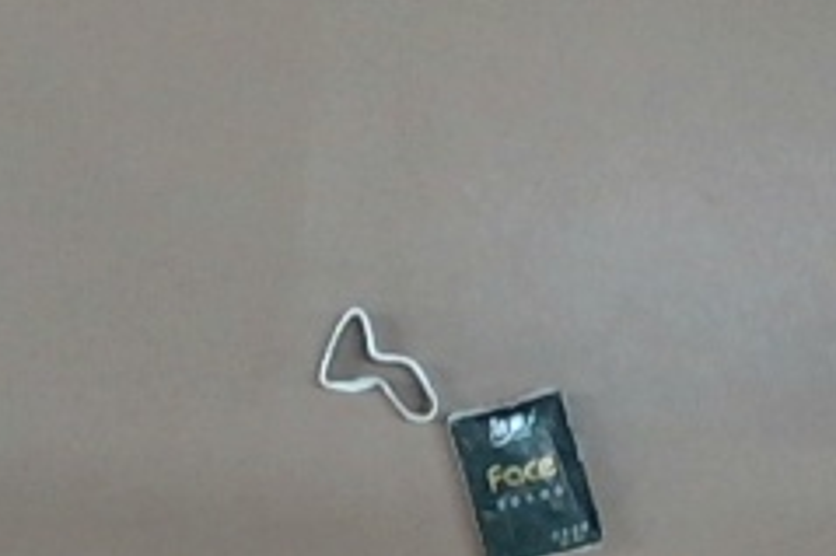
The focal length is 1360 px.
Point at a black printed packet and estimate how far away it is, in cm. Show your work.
Position in the image: (515, 449)
Endpoints: (472, 500), (583, 468)
Size in pixels = sqrt((583 - 472)^2 + (500 - 468)^2) = 116 px
Physical size ≈ 5.2 cm
Distance = focal length * physical size / size in pixels = 1360 * 5.2 / 116 = 61.0 cm
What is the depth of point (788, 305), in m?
0.637
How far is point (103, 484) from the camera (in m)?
0.636
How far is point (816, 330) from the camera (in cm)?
63.7
